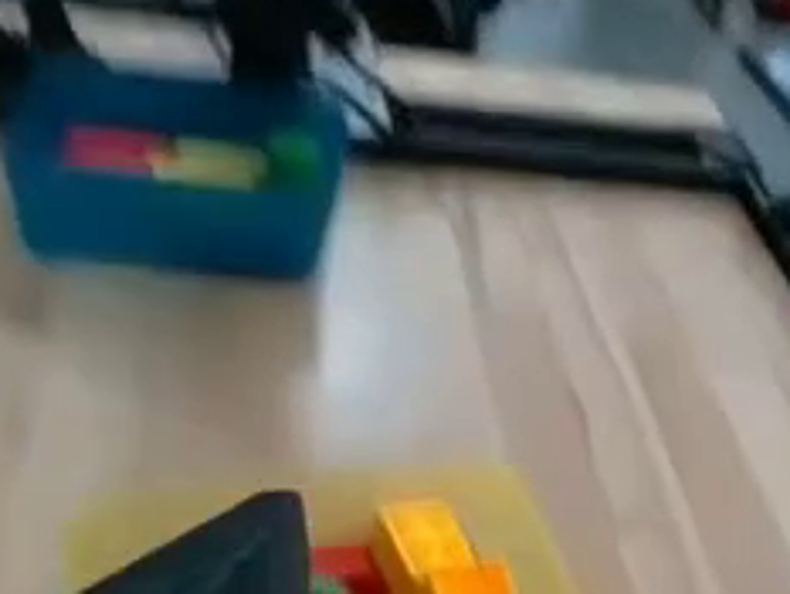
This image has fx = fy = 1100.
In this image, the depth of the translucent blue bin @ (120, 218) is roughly 62.3 centimetres.
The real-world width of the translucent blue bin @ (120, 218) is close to 18.0 centimetres.
